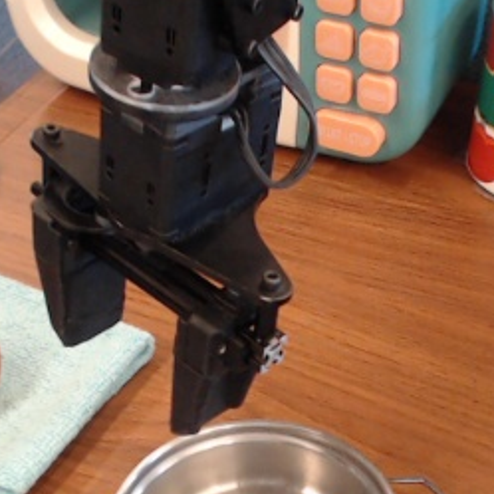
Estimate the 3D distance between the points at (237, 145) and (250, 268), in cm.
3.6
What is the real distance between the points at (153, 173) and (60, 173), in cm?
6.1
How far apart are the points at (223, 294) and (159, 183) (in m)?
0.036
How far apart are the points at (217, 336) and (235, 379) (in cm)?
4.1
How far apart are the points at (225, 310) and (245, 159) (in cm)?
4.4
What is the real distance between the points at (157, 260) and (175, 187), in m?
0.036
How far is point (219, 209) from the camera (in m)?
0.349
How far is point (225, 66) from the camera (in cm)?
31.9
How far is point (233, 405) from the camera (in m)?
0.383
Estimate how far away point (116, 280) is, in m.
0.398
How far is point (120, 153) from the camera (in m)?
0.331
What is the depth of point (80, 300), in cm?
38.9
